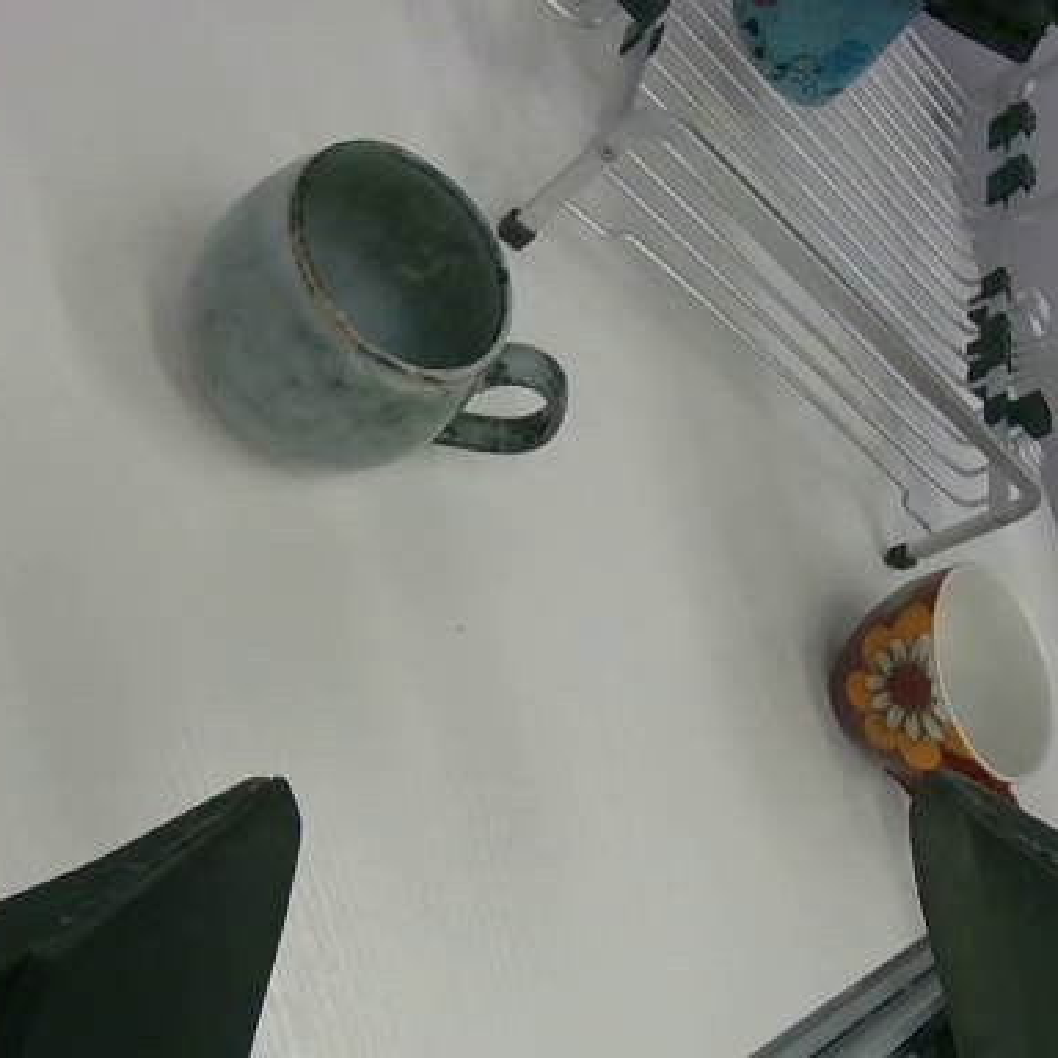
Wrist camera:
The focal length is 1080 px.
In the real world, how wide is the breakable grey mug at (373, 254)? Reply in plain English. -> 107 mm or so.
Report the depth value at the light blue cup at (808, 48). Reply in plain English. -> Close to 591 mm.
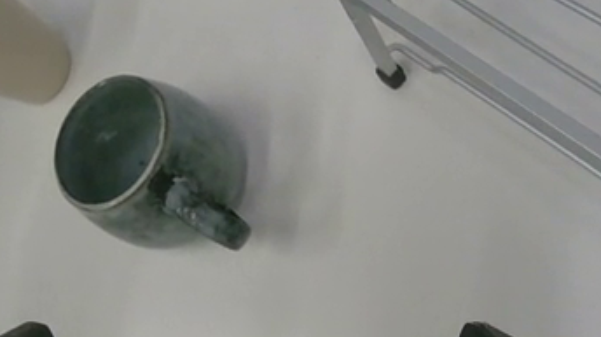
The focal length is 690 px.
Report the depth value at the breakable grey mug at (152, 168). Reply in plain English. -> Close to 358 mm.
